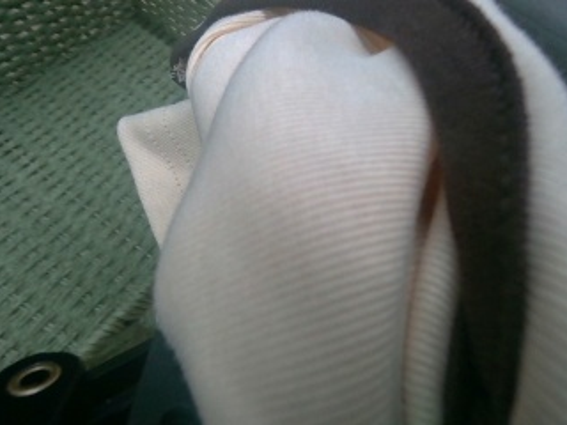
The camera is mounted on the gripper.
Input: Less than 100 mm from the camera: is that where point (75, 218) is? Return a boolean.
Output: False
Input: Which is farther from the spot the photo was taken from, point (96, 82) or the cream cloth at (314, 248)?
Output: Point (96, 82)
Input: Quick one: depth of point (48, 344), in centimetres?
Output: 26.5 cm
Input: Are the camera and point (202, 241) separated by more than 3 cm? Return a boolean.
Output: True
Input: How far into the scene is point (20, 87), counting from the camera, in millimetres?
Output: 347 mm
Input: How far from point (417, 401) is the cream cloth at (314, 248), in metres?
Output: 0.027 m
